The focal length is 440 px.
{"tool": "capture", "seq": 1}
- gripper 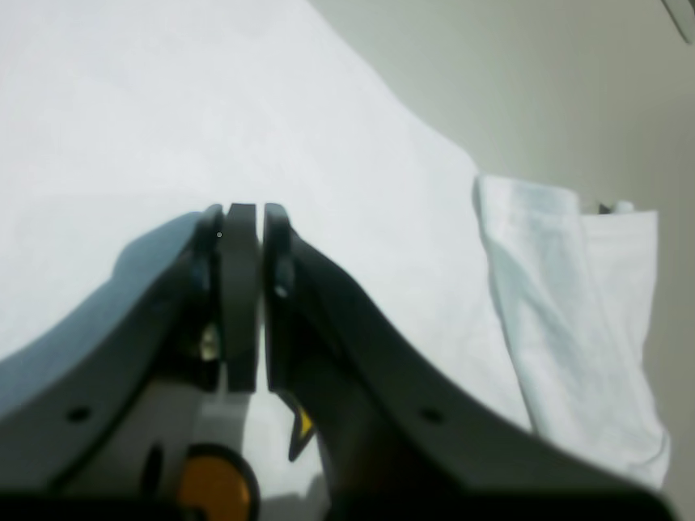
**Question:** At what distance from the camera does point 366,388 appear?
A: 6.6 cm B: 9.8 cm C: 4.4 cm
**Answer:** A: 6.6 cm

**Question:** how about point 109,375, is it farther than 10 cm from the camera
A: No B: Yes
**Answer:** A: No

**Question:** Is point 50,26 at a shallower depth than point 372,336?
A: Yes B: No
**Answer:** B: No

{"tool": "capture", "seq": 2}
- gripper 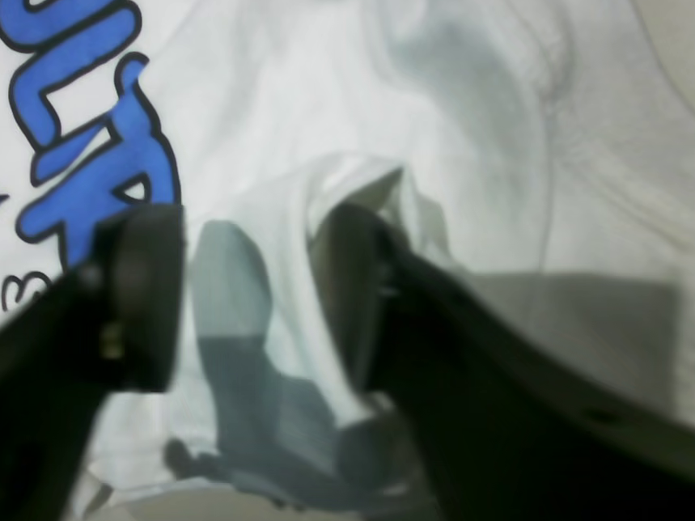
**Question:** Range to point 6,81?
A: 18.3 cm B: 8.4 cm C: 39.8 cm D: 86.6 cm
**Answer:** A: 18.3 cm

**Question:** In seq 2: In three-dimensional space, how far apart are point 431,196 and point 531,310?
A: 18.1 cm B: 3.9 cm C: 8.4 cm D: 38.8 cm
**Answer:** B: 3.9 cm

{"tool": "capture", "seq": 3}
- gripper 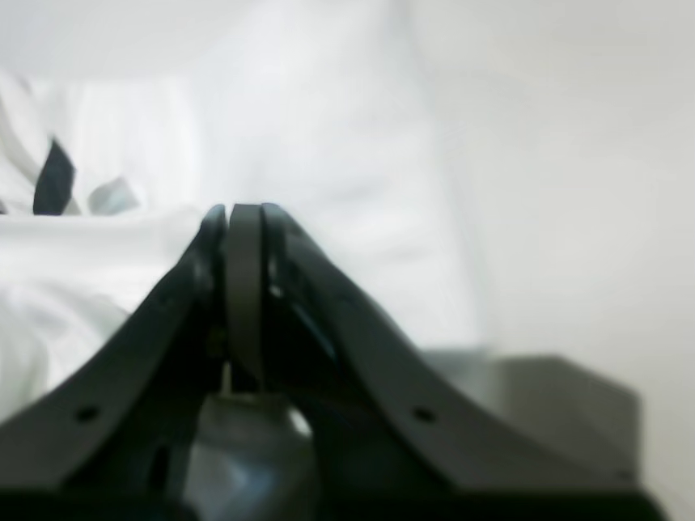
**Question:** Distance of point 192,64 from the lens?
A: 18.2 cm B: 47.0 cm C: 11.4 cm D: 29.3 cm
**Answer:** A: 18.2 cm

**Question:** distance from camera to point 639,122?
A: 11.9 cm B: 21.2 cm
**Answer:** A: 11.9 cm

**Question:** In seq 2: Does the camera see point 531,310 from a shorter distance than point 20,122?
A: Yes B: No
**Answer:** A: Yes

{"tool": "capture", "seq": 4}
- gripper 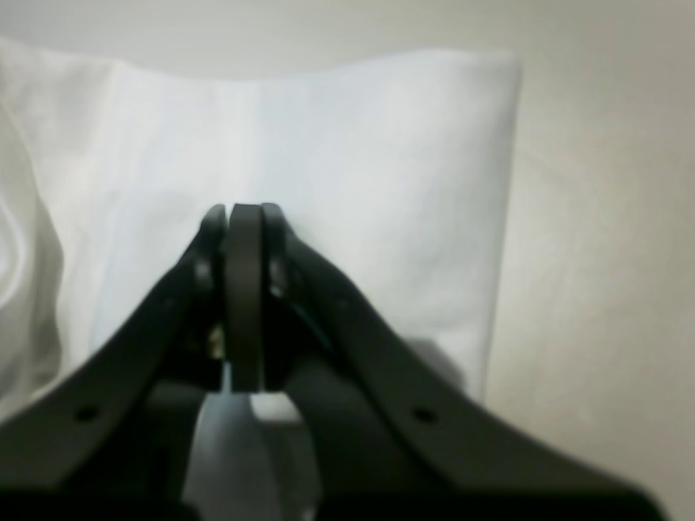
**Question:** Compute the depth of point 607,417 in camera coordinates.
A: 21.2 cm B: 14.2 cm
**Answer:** B: 14.2 cm

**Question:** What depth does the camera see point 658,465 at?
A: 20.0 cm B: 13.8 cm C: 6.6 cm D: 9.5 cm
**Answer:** B: 13.8 cm

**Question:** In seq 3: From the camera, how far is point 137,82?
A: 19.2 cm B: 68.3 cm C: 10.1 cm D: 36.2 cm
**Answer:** A: 19.2 cm

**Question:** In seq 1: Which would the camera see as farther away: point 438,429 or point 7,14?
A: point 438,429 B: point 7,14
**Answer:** B: point 7,14

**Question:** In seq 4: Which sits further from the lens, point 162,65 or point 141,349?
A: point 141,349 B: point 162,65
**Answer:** B: point 162,65

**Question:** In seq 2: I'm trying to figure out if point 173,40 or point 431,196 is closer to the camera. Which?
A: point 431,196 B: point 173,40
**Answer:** A: point 431,196

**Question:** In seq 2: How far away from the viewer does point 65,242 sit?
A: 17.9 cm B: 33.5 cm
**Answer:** A: 17.9 cm

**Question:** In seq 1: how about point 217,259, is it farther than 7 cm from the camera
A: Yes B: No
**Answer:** A: Yes

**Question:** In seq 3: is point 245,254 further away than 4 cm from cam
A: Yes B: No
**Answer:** A: Yes

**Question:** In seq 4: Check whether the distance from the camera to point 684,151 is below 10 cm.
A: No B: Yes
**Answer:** A: No

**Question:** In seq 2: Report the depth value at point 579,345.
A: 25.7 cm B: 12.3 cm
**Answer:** B: 12.3 cm

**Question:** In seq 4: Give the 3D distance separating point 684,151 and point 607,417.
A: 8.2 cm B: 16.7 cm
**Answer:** A: 8.2 cm

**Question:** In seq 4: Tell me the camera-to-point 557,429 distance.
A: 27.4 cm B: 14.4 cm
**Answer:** B: 14.4 cm

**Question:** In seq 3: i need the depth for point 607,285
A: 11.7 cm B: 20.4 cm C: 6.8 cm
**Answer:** A: 11.7 cm

